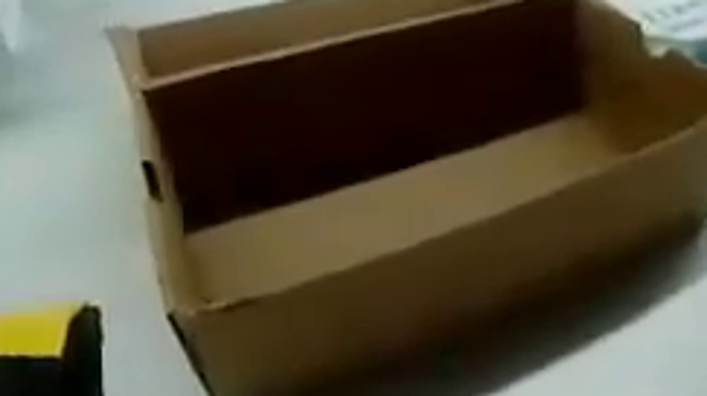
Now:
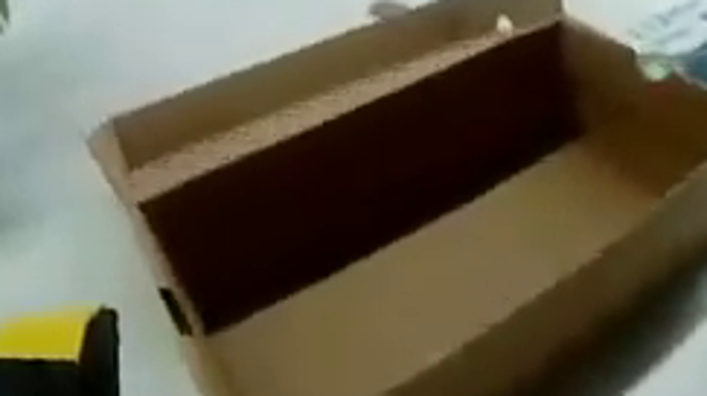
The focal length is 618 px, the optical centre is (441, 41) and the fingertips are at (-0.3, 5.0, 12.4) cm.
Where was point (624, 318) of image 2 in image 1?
[592, 274]
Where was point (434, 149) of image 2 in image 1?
[435, 93]
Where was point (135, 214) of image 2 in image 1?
[138, 99]
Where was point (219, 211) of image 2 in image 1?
[220, 112]
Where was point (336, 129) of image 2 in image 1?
[342, 56]
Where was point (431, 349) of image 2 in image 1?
[380, 247]
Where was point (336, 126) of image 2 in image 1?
[342, 53]
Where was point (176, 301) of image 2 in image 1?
[154, 172]
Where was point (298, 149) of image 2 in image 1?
[303, 68]
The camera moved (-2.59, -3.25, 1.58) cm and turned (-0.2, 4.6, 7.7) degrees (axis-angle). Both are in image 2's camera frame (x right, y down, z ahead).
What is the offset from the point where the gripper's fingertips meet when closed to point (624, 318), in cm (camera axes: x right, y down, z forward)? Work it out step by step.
In image 1: (592, 274)
Lens distortion: too large to triangulate
Depth by eye ≈ 28.4 cm
Right of the camera ≈ 9.4 cm
Down from the camera ≈ 14.2 cm
Offset = (right, down, depth) - fingertips = (9.4, 14.2, 28.4) - (-0.3, 5.0, 12.4) = (9.7, 9.2, 16.0) cm
Between the fingers? no
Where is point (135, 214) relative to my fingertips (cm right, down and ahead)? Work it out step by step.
In image 1: (138, 99)
Lens distortion: too large to triangulate
Depth by eye ≈ 26.4 cm
Right of the camera ≈ -14.8 cm
Down from the camera ≈ 8.3 cm
Offset = (right, down, depth) - fingertips = (-14.8, 8.3, 26.4) - (-0.3, 5.0, 12.4) = (-14.5, 3.3, 14.0) cm
Between the fingers? no
